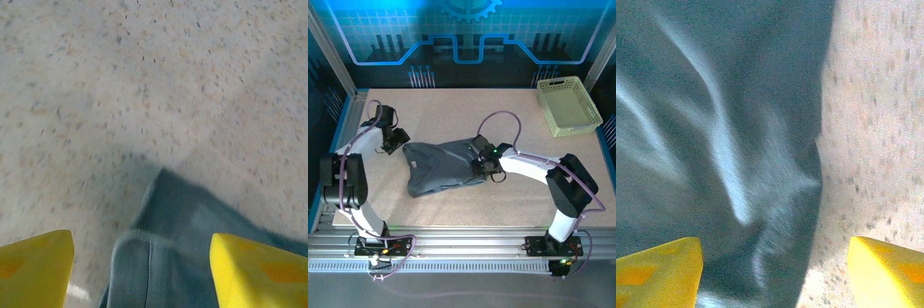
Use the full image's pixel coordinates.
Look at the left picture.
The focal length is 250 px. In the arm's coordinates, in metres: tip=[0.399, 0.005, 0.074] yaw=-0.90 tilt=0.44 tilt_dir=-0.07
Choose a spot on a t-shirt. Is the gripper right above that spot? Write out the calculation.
T-shirt: at (190, 250)
Where the gripper would land: (110, 193)
Error right in the picture ~ 0.052 m
Error up in the picture ~ -0.042 m
Picture right, in the arm's axes = (cos(yaw), sin(yaw)) = (cos(-0.90), sin(-0.90)) = (0.622, -0.783)
Picture up, in the arm's axes = (-sin(yaw), cos(yaw)) = (0.783, 0.622)
Move = error right * picture right + error up * picture up = 0.052 * (0.622, -0.783) + (-0.042) * (0.783, 0.622) = (-0.001, -0.067) m
Target = tip + move = (0.399, 0.005) + (-0.001, -0.067) = (0.398, -0.062) m
Distance to move = sqrt((-0.001)**2 + (-0.067)**2) = 0.067 m
Lined up (within 0.02 m)? 0.067 >= 0.02, so no
